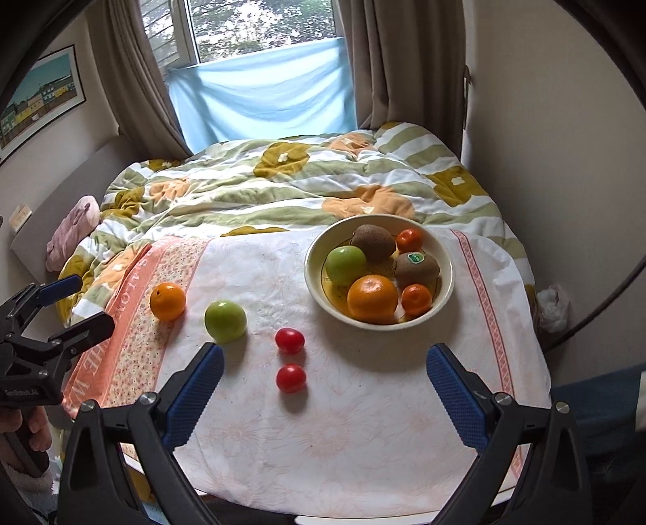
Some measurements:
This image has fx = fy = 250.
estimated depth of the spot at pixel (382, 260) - 33.7 centimeters
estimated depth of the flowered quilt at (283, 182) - 86.6 centimeters
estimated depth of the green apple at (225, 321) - 27.4 centimeters
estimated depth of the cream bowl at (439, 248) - 32.1 centimeters
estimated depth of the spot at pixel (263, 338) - 29.8 centimeters
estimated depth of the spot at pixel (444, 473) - 17.0 centimeters
